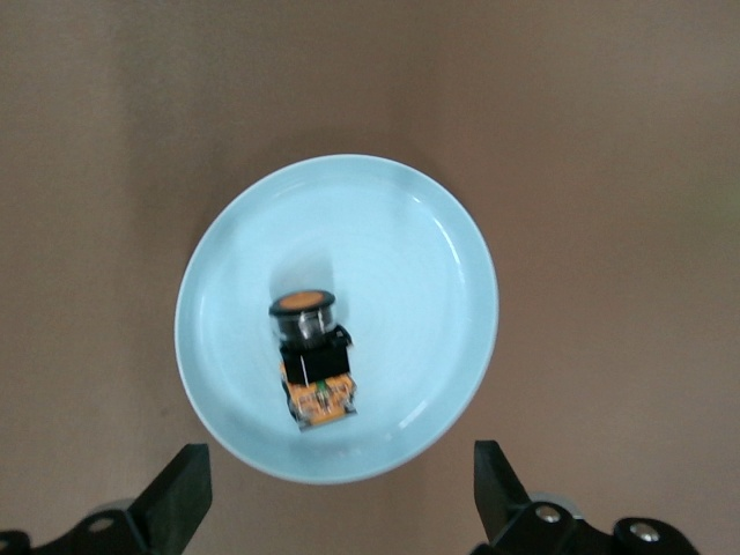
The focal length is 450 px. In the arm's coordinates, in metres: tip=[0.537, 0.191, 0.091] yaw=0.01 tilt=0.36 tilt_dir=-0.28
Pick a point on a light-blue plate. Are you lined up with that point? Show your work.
Light-blue plate: pixel (361, 228)
Going straight down, the gripper lands at: (307, 380)
Gap right in the picture ≈ 0.041 m
Gap up in the picture ≈ 0.075 m
Picture right, in the arm's axes = (cos(yaw), sin(yaw)) = (cos(0.01), sin(0.01)) = (1.000, 0.010)
Picture up, in the arm's axes = (-sin(yaw), cos(yaw)) = (-0.010, 1.000)
Move = gap right × picture right + gap up × picture up = 0.041 × (1.000, 0.010) + 0.075 × (-0.010, 1.000) = (0.040, 0.075) m
Target = tip + move = (0.537, 0.191) + (0.040, 0.075) = (0.577, 0.266) m
Length of the move = √(0.040² + 0.075²) = 0.085 m
Lined up (within 0.02 m)? 0.085 ≥ 0.02, so no
